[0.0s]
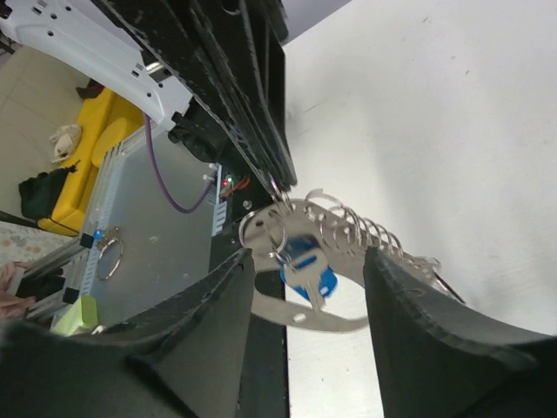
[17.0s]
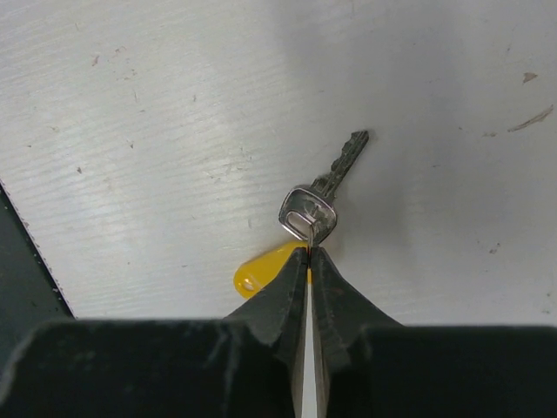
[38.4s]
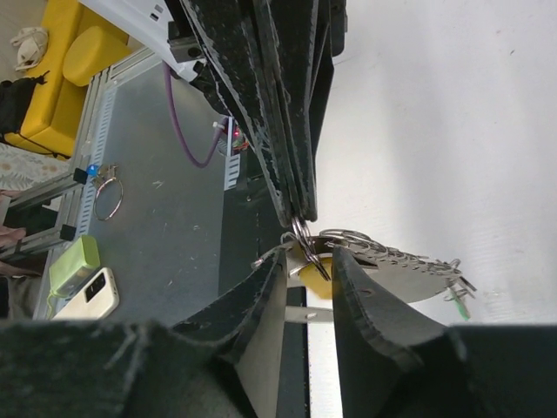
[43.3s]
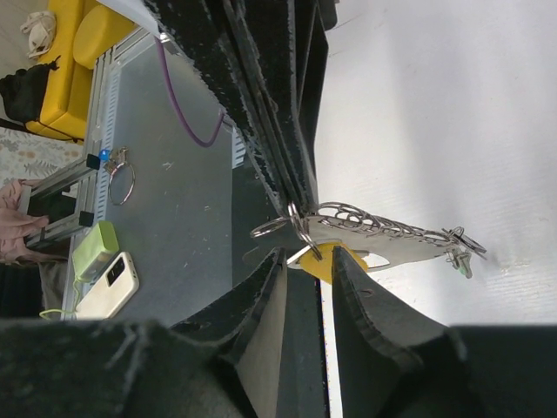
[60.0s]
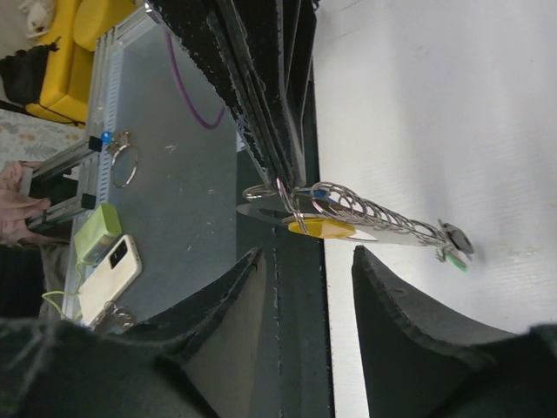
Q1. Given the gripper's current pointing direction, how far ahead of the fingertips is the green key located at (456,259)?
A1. Roughly 4.0 in ahead of the tips.

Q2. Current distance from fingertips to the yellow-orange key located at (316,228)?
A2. Estimated at 1.3 in.

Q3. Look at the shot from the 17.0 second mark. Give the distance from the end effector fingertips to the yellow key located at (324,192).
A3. It's 1.1 in.

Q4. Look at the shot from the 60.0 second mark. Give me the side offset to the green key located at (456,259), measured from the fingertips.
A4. Estimate: 5.2 in right.

